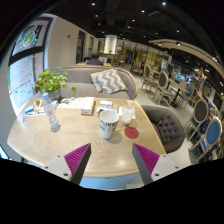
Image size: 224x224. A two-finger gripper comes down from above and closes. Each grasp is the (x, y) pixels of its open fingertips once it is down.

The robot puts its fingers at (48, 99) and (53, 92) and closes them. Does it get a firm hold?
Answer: No

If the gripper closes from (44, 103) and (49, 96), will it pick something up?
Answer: Yes

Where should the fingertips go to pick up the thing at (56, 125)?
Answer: [[41, 103], [50, 97]]

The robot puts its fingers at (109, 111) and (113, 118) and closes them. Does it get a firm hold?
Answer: No

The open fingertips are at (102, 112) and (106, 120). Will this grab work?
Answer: Yes

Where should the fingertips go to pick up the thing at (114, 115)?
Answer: [[99, 124], [118, 125]]

